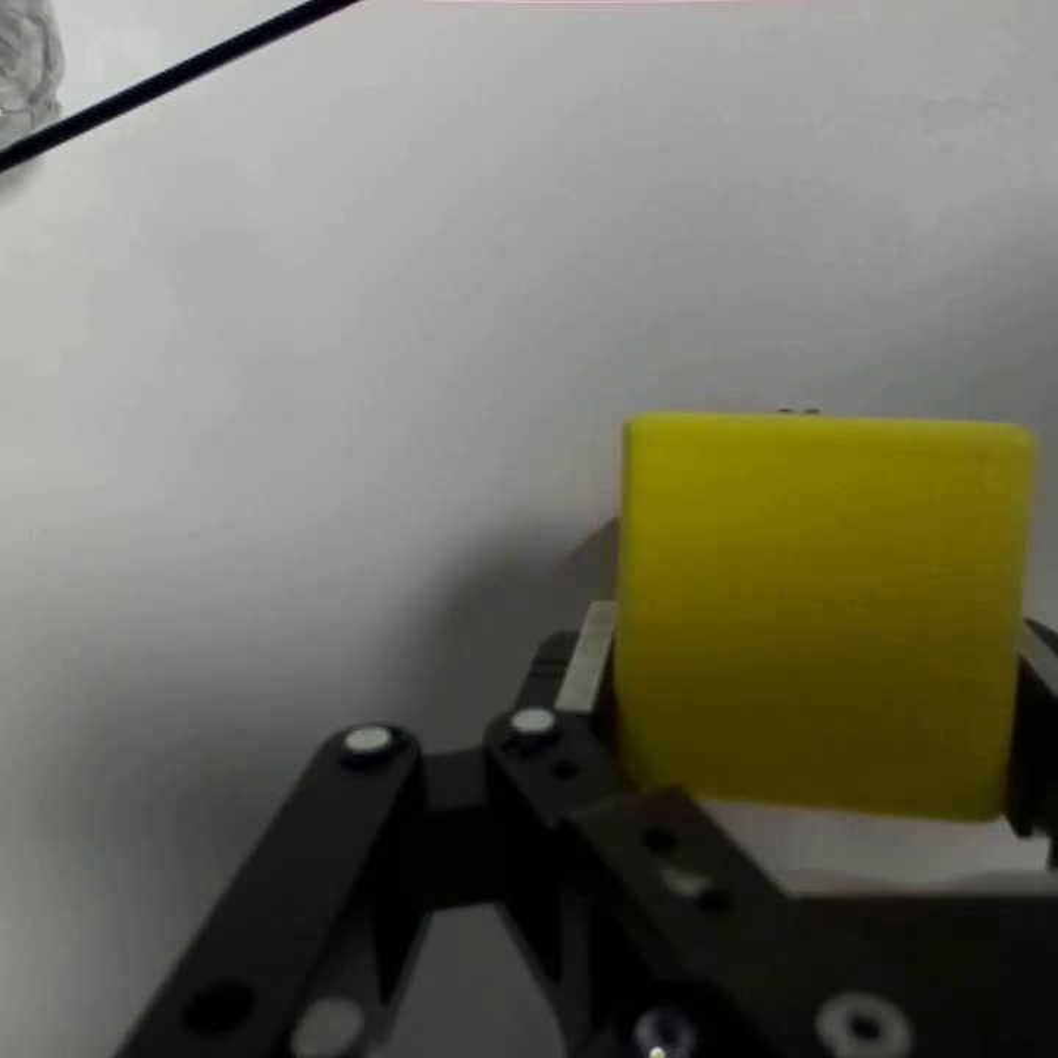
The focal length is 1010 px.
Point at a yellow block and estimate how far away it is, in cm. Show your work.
Position in the image: (817, 531)
Endpoints: (619, 603), (1018, 623)
Apparent span = √((1018 − 619)² + (623 − 603)²) = 400 px
Physical span ≈ 5.3 cm
Depth = focal length × physical span / apparent span = 1010 × 5.3 / 400 = 13.4 cm
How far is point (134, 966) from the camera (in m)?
0.303
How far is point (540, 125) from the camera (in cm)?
27.9
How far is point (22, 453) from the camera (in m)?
0.296
